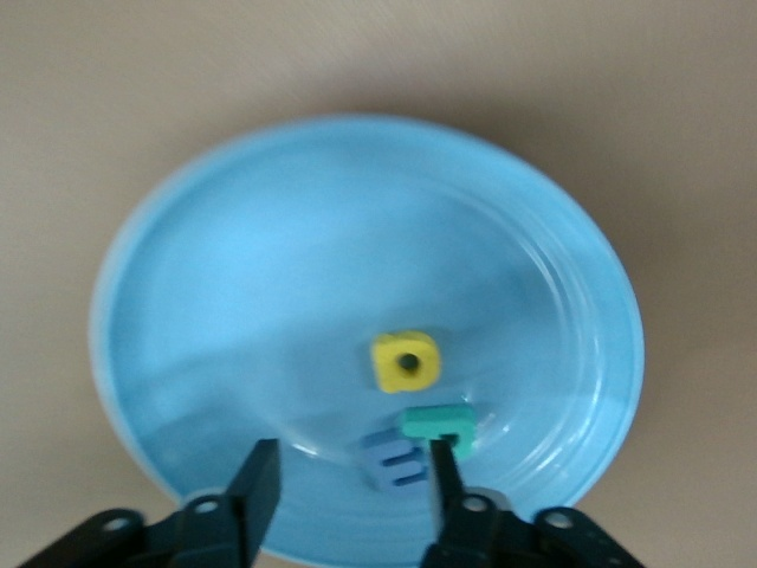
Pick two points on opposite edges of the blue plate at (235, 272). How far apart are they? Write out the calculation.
Actual size ≈ 18.9 cm
Edge pixels: (120, 436), (607, 242)
Apparent size = sqrt((607 - 120)^2 + (436 - 242)^2) = 524 px
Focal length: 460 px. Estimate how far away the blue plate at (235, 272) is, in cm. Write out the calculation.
Distance = focal length * actual size / apparent size = 460 * 18.9 / 524 = 16.6 cm
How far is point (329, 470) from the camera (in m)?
0.206
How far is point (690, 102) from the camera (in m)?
0.146
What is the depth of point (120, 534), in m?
0.102
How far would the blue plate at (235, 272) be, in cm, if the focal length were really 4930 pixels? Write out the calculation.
Distance = focal length * actual size / apparent size = 4930 * 18.9 / 524 = 177.8 cm
